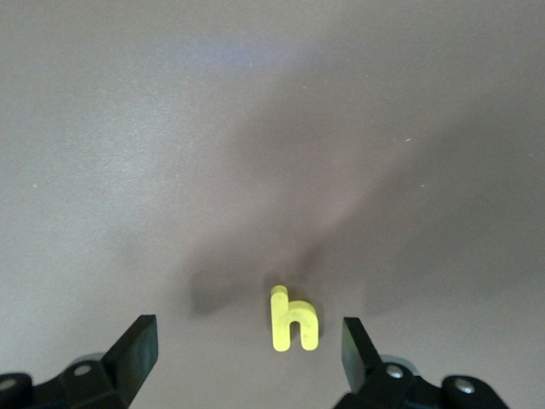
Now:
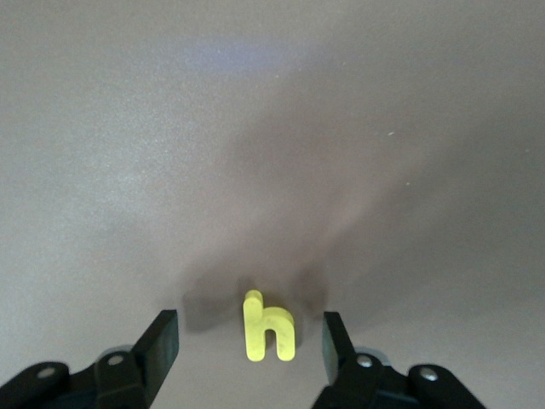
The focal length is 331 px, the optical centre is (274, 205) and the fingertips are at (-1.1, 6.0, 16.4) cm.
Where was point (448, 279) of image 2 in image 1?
[459, 264]
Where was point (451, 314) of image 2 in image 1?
[464, 297]
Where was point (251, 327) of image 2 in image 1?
[277, 320]
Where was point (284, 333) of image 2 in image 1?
[309, 324]
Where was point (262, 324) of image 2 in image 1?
[288, 316]
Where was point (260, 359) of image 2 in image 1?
[285, 349]
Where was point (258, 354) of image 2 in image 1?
[284, 344]
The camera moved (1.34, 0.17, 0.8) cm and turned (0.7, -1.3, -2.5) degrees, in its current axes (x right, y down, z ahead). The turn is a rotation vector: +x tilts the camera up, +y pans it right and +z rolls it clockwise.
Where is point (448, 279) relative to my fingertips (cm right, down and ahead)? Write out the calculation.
In image 1: (459, 264)
Lens distortion: small
With the camera's turn undone = (459, 264) rotated by (-0.7, 1.3, 2.5) degrees = (467, 277)
Shift in x = 467 - 448 = 19 px
Pixels from centre = 467 - 274 = 193 px
Depth = (focal length * move right - pixels from centre * move ahead) / shift = (331 * 1.34 - 193 * 0.8) / 19 = (443.54 - 154.4) / 19 = 289.14 / 19 = 15.2 cm
Right of the camera = (x - centre x) * depth / focal length = (448 - 274) * 15.2 / 331 = 8.0 cm
Down from the camera = (y - centre y) * depth / focal length = (279 - 205) * 15.2 / 331 = 3.4 cm
Offset = (right, down, depth) - fingertips = (8.0, 3.4, 15.2) - (-1.1, 6.0, 16.4) = (9.1, -2.6, -1.2) cm
Would closing now pinch that exact spot? no
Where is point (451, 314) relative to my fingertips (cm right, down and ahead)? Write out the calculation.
In image 1: (464, 297)
Lens distortion: small
With the camera's turn undone = (464, 297) rotated by (-0.7, 1.3, 2.5) degrees = (470, 311)
Shift in x = 470 - 451 = 19 px
Pixels from centre = 470 - 274 = 196 px
Depth = (focal length * move right - pixels from centre * move ahead) / shift = (331 * 1.34 - 196 * 0.8) / 19 = (443.54 - 156.8) / 19 = 286.74 / 19 = 15.1 cm
Right of the camera = (x - centre x) * depth / focal length = (451 - 274) * 15.1 / 331 = 8.1 cm
Down from the camera = (y - centre y) * depth / focal length = (314 - 205) * 15.1 / 331 = 5.0 cm
Offset = (right, down, depth) - fingertips = (8.1, 5.0, 15.1) - (-1.1, 6.0, 16.4) = (9.2, -1.0, -1.3) cm
Would closing now pinch that exact spot? no
